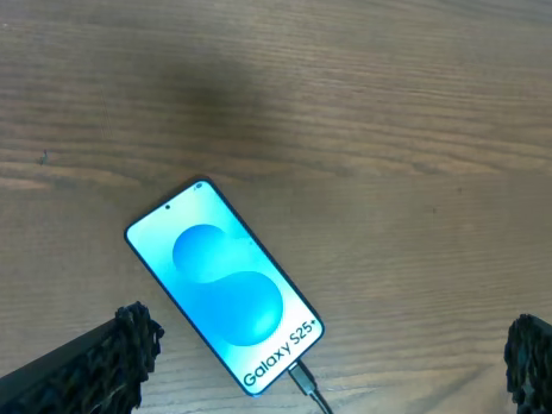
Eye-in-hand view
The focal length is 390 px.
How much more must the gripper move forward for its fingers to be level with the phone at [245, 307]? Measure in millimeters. 154
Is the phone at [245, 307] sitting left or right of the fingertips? left
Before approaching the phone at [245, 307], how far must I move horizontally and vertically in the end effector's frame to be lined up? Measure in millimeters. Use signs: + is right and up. [-64, -128]
